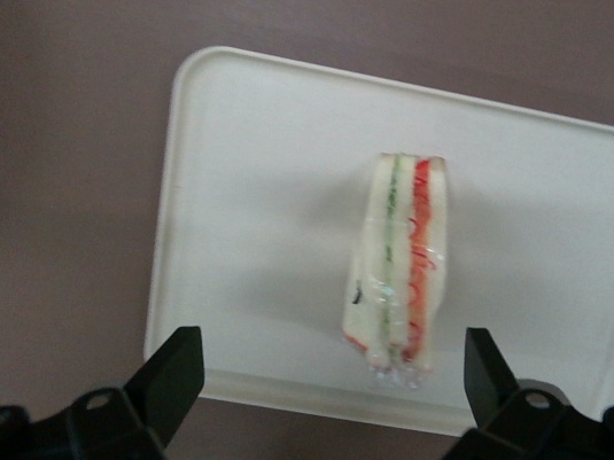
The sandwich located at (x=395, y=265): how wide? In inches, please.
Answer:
approx. 2.4 in
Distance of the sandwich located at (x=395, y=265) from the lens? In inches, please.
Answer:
approx. 10.8 in
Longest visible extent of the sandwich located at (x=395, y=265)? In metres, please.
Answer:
approx. 0.143 m
